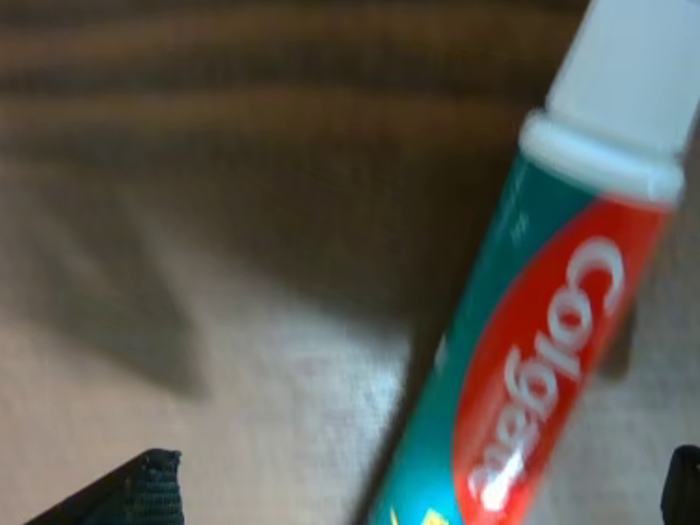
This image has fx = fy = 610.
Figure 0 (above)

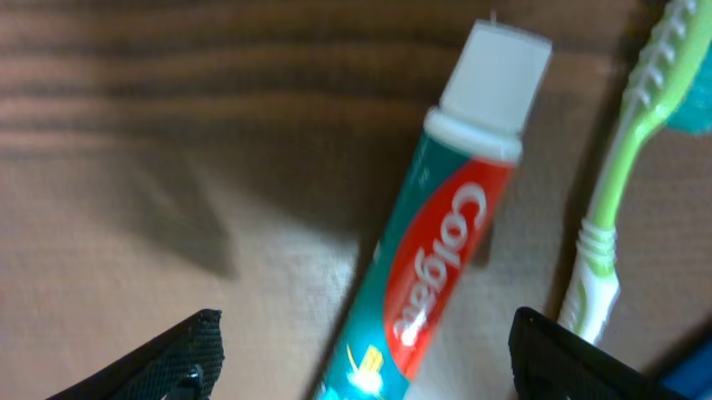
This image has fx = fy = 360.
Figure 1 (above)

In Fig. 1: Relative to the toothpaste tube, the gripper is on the left.
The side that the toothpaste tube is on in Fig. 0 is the right.
